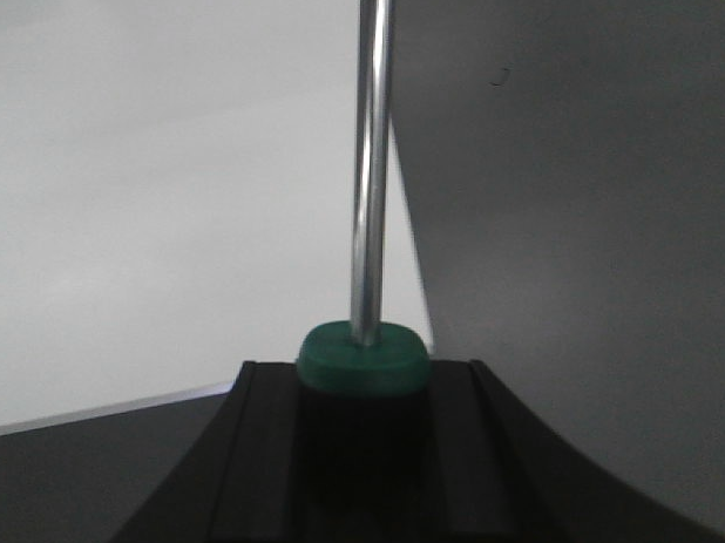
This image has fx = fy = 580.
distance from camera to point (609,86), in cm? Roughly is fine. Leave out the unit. 141
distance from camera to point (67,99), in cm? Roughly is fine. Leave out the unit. 69
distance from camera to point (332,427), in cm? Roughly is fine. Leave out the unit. 10
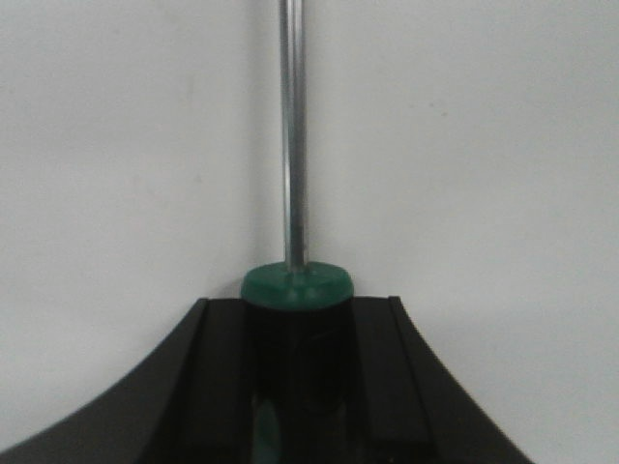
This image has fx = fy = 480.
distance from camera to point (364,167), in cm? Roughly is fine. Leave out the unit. 13
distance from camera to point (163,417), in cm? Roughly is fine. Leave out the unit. 7
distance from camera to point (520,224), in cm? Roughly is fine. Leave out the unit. 13
